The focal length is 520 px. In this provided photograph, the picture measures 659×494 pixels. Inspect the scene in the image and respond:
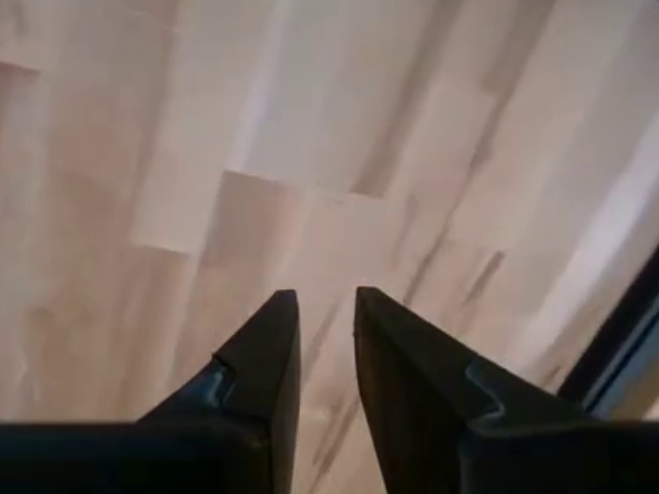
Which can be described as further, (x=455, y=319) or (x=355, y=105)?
(x=455, y=319)

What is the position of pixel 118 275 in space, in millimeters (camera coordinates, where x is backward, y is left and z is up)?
(-277, 117, -16)

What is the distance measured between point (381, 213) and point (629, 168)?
14.4 cm

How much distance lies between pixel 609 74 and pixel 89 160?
0.267 m

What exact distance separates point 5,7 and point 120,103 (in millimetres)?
60

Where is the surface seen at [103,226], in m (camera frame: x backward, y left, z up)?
(-0.262, 0.119, 0.011)

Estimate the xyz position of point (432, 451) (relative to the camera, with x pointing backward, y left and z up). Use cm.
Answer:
(-7.2, -1.3, -2.7)

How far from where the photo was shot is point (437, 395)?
2.70 inches

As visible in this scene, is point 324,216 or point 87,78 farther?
point 324,216

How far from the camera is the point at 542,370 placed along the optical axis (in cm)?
38.0

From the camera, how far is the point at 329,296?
1.026ft

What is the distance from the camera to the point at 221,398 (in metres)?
0.061

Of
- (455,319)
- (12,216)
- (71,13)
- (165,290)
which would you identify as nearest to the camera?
(71,13)

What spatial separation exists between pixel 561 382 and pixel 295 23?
0.308 metres

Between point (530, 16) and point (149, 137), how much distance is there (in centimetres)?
19.2

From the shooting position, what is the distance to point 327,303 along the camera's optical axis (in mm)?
315

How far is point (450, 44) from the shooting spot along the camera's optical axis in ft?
0.833

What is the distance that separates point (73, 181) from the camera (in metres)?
0.247

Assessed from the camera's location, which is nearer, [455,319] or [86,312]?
[86,312]

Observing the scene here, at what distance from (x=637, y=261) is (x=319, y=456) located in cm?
24.7

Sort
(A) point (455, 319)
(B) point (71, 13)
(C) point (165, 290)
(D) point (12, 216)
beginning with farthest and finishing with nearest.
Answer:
(A) point (455, 319)
(C) point (165, 290)
(D) point (12, 216)
(B) point (71, 13)

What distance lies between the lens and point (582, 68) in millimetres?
274

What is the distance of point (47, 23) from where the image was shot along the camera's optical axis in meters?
0.211
